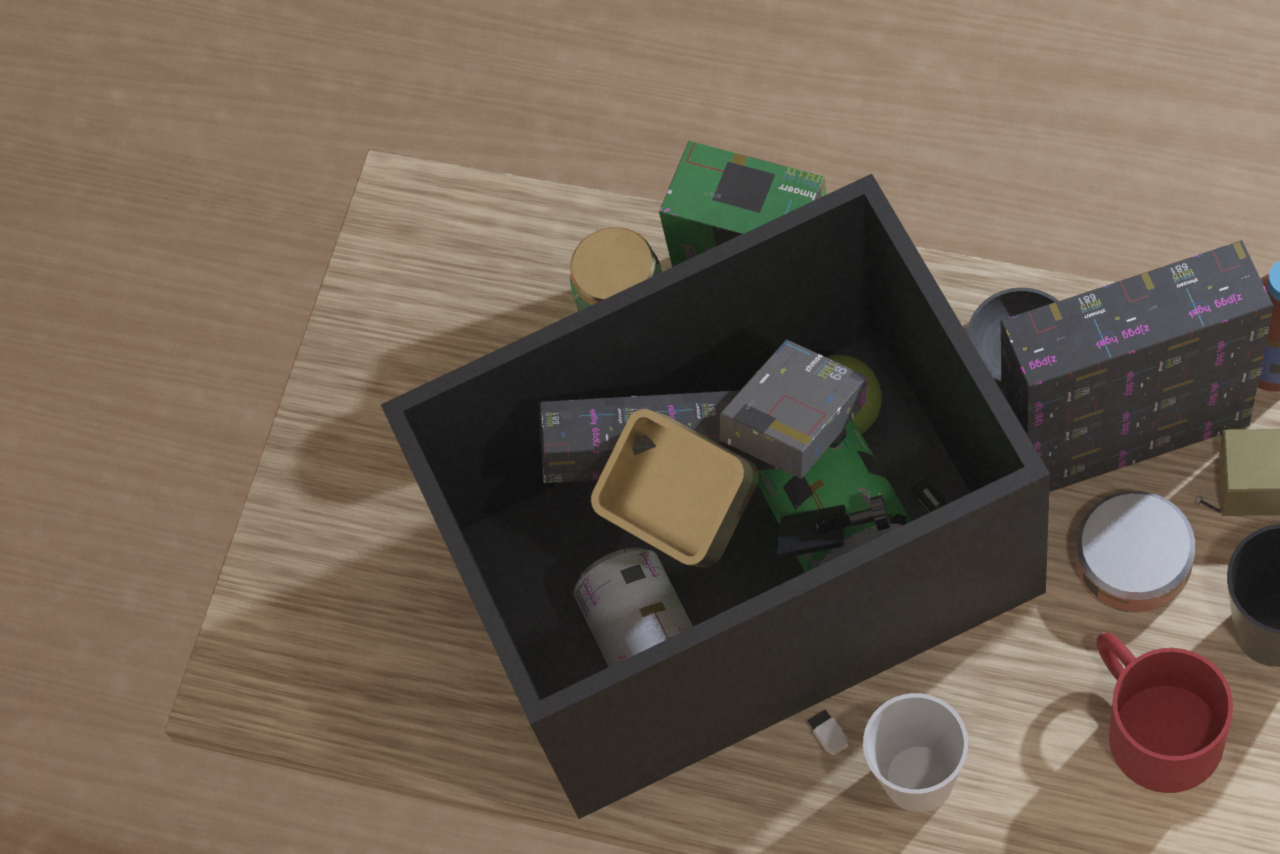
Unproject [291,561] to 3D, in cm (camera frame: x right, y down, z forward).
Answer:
(-26.7, 10.3, 205.6)

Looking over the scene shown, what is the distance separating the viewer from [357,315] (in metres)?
2.138

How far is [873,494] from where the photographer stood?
1.898 metres

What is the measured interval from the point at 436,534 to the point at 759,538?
248mm

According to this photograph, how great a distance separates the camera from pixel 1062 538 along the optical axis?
1.986 metres

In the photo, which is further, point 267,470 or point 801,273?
point 267,470

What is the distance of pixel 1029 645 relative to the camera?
1.955 meters

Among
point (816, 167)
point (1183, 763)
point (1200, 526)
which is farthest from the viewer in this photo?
point (816, 167)

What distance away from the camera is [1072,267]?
9.470ft

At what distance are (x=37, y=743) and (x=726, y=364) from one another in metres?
1.126

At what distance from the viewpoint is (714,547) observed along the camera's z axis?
182.2 cm

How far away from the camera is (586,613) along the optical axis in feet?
6.417

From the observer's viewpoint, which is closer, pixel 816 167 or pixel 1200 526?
pixel 1200 526

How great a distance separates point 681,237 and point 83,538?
1.143 meters

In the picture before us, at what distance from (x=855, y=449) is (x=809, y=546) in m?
0.104

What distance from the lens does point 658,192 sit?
9.805 ft

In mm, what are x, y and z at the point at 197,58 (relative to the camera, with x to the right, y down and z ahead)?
(-518, -432, 3140)
